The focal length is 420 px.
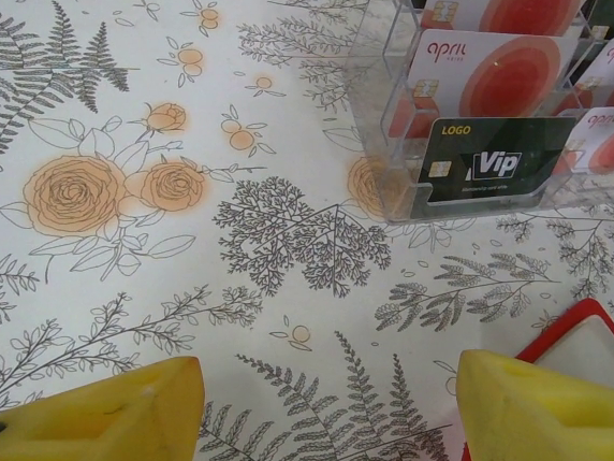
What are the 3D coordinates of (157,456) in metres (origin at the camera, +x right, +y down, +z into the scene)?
(-0.026, 0.039, 0.073)

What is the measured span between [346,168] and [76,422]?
0.175 m

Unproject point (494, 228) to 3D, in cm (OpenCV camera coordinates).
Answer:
(10.4, -0.1, 22.8)

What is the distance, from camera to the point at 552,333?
8.03 inches

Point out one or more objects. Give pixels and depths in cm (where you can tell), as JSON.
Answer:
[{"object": "clear rack", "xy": [394, 193]}, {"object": "credit cards", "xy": [491, 70], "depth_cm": 19.1}]

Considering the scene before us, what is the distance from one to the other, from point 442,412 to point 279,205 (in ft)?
0.391

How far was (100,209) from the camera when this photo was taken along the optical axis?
0.611 ft

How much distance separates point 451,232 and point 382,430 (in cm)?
10.5

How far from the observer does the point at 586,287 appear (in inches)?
8.84

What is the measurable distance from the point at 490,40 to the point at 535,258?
119mm

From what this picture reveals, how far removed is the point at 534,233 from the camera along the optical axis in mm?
232

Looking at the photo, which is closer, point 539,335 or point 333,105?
point 539,335

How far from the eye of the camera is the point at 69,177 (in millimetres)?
189

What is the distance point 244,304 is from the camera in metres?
0.182

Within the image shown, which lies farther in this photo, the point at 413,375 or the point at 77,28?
the point at 77,28

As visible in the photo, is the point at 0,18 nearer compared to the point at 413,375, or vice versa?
the point at 413,375

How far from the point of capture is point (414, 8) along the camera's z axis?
17.9cm

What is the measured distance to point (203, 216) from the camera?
19.5cm
